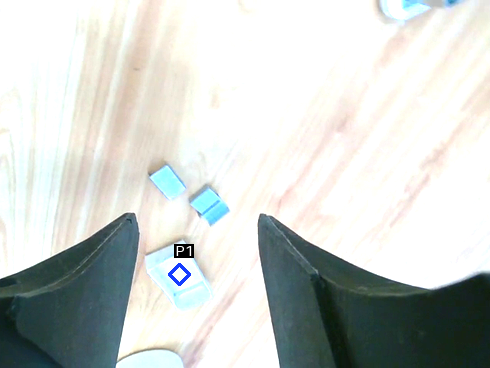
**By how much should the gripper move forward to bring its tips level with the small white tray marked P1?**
The small white tray marked P1 is 1.5 cm ahead.

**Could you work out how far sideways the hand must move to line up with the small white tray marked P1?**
Probably 0.8 cm left.

